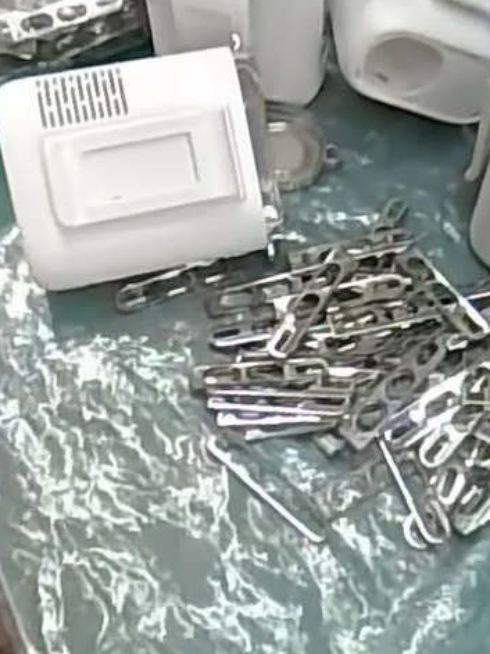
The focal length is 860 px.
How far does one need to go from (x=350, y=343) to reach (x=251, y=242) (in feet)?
0.154

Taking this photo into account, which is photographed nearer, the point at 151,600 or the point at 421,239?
the point at 151,600

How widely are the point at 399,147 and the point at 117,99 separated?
11.5cm

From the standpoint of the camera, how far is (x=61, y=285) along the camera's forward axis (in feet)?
0.939

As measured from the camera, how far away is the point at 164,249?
0.282 meters

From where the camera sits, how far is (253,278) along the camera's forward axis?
295mm

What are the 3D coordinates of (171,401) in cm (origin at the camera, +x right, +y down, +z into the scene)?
(-2.3, 2.3, 27.8)

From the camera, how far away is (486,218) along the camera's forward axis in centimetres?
27.8

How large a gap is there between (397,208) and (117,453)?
0.420ft

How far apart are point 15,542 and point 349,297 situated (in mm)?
123

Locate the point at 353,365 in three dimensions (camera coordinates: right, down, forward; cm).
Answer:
(3.4, 1.2, 27.4)

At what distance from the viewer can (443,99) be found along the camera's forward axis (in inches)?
12.05

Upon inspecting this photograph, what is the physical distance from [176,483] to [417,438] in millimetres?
73

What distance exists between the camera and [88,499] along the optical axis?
26.5 centimetres

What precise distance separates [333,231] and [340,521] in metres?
0.103

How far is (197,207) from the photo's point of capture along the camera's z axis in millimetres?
269

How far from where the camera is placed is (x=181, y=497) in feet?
0.867

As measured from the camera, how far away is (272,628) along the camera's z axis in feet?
0.811

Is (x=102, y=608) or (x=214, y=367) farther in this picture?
(x=214, y=367)

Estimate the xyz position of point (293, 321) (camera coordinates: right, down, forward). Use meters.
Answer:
(0.016, -0.002, 0.282)

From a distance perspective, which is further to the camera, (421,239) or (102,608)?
(421,239)
